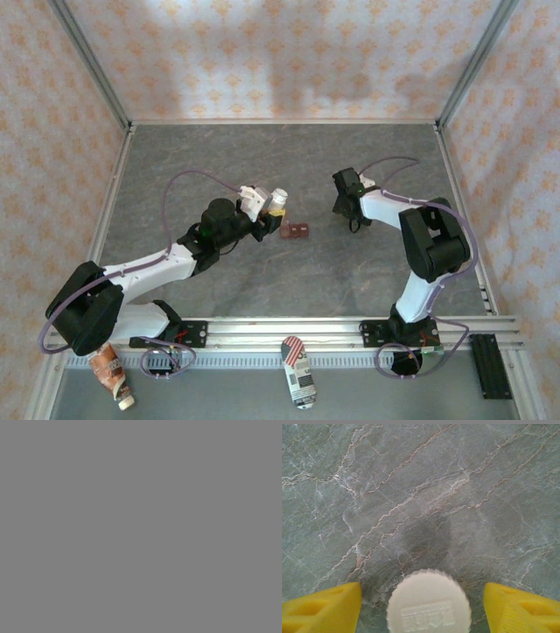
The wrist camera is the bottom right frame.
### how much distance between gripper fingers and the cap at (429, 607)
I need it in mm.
14

